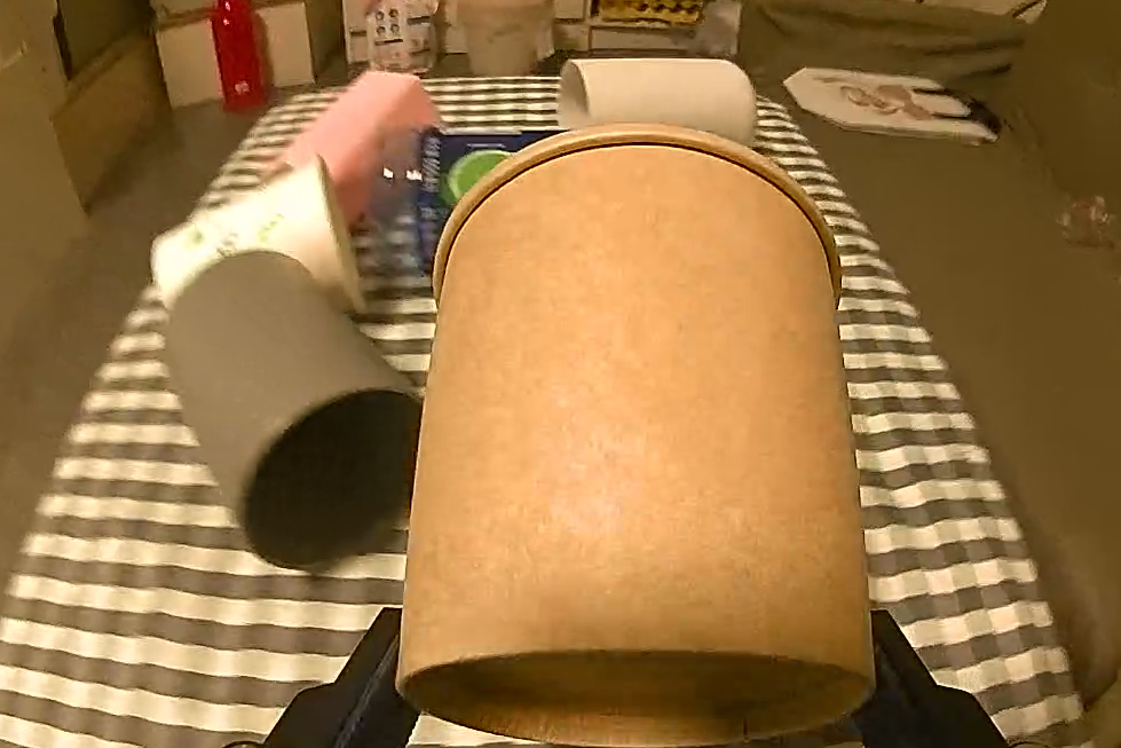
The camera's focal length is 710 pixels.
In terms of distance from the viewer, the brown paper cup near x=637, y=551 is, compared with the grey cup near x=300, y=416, closer.
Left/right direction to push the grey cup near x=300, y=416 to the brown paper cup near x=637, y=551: right.
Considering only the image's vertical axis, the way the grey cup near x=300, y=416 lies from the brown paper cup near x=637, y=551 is up.
